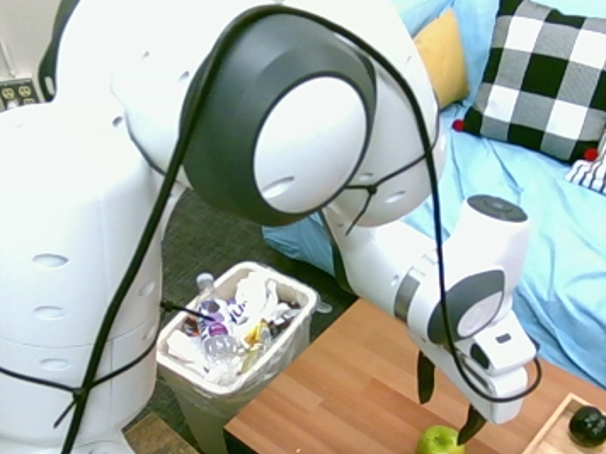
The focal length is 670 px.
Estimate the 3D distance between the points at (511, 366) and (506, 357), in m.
0.012
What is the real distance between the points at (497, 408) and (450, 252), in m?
0.213
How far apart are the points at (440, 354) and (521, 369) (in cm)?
12.0
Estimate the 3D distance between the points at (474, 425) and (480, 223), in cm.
29.7
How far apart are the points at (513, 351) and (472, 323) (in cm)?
9.7
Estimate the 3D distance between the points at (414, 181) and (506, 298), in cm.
31.7
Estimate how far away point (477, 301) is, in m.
0.687
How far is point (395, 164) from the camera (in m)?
0.490
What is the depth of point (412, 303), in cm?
69.2
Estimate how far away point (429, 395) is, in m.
0.963
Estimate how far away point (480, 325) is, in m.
0.720
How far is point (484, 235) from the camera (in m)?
0.700
